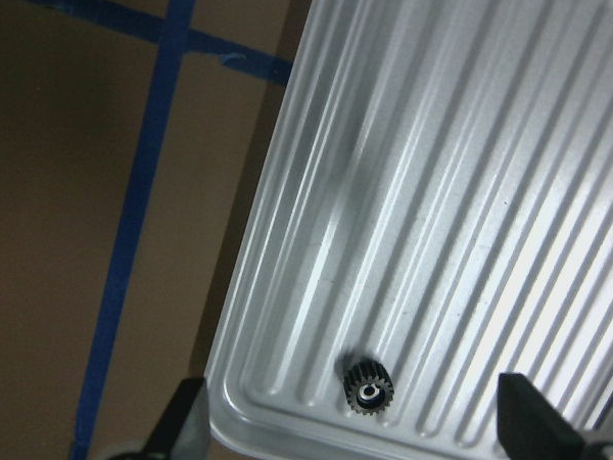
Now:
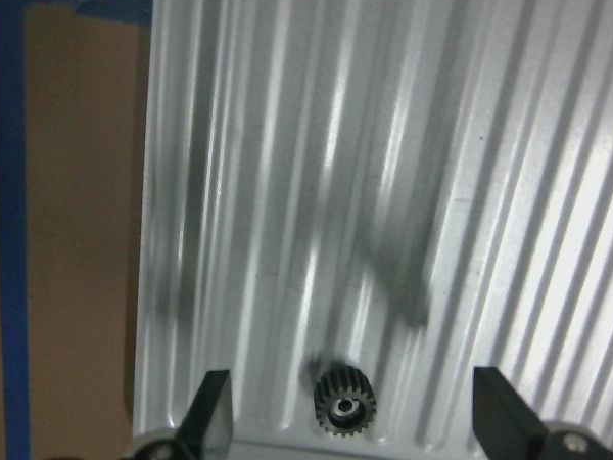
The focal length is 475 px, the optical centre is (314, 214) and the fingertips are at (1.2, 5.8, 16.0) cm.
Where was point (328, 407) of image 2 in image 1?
[357, 390]
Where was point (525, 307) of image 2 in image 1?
[518, 333]
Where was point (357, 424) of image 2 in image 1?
[377, 406]
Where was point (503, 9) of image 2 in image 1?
[536, 114]
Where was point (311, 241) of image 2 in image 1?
[365, 259]
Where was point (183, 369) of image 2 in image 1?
[243, 346]
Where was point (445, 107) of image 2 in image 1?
[483, 177]
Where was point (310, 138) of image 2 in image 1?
[380, 182]
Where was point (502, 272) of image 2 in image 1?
[504, 304]
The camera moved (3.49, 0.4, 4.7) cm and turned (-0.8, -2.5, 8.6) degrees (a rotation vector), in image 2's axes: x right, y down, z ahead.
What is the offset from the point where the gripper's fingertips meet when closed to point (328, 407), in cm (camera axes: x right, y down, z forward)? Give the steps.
In image 1: (357, 390)
Lens distortion: small
With the camera's turn undone = (357, 390) rotated by (0.8, 2.5, -8.6) degrees = (403, 374)
Shift in x = 403 - 328 = 75 px
Pixels from centre = 403 - 314 = 89 px
Depth = (focal length * move right - pixels from centre * move ahead) / shift = (475 * 3.49 - 89 * 4.7) / 75 = (1657.75 - 418.3) / 75 = 1239.45 / 75 = 16.5 cm
Right of the camera = (x - centre x) * depth / focal length = (328 - 314) * 16.5 / 475 = 0.5 cm
Down from the camera = (y - centre y) * depth / focal length = (407 - 214) * 16.5 / 475 = 6.7 cm
Offset = (right, down, depth) - fingertips = (0.5, 6.7, 16.5) - (1.2, 5.8, 16.0) = (-0.7, 0.9, 0.5) cm
Would the fingertips close on that exact spot? yes
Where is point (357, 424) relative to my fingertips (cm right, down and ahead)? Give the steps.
In image 1: (377, 406)
Lens distortion: small
With the camera's turn undone = (377, 406) rotated by (0.8, 2.5, -8.6) degrees = (425, 387)
Shift in x = 425 - 357 = 68 px
Pixels from centre = 425 - 314 = 111 px
Depth = (focal length * move right - pixels from centre * move ahead) / shift = (475 * 3.49 - 111 * 4.7) / 68 = (1657.75 - 521.7) / 68 = 1136.05 / 68 = 16.7 cm
Right of the camera = (x - centre x) * depth / focal length = (357 - 314) * 16.7 / 475 = 1.5 cm
Down from the camera = (y - centre y) * depth / focal length = (424 - 214) * 16.7 / 475 = 7.4 cm
Offset = (right, down, depth) - fingertips = (1.5, 7.4, 16.7) - (1.2, 5.8, 16.0) = (0.3, 1.6, 0.7) cm
Would the fingertips close on that exact spot? maybe
